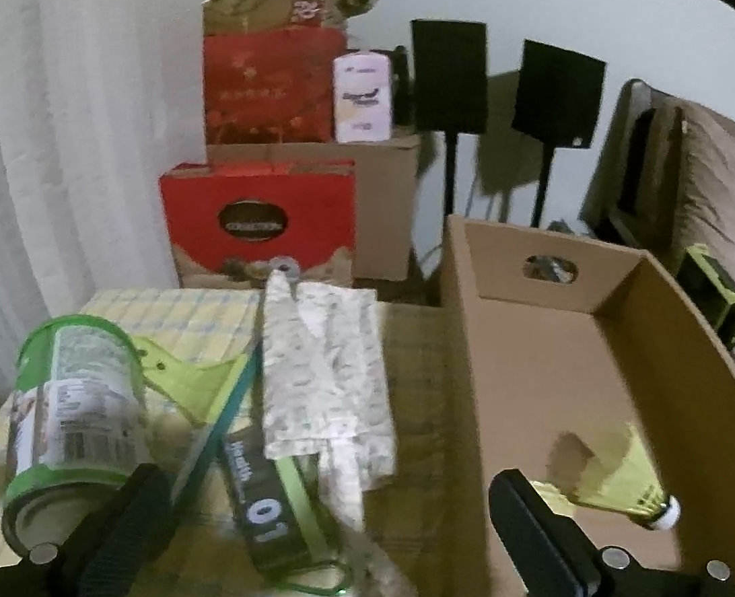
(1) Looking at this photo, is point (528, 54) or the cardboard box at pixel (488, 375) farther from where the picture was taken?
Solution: point (528, 54)
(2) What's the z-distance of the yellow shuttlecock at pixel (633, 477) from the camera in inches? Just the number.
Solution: 8.0
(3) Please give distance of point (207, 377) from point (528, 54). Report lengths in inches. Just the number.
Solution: 34.2
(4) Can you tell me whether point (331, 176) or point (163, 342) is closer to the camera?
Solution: point (163, 342)
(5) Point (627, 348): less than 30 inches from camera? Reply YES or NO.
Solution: YES.
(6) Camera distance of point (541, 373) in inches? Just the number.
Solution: 13.5
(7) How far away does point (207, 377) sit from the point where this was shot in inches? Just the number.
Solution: 12.4
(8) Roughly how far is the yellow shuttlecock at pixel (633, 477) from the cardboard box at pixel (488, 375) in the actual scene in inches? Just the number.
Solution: 4.9
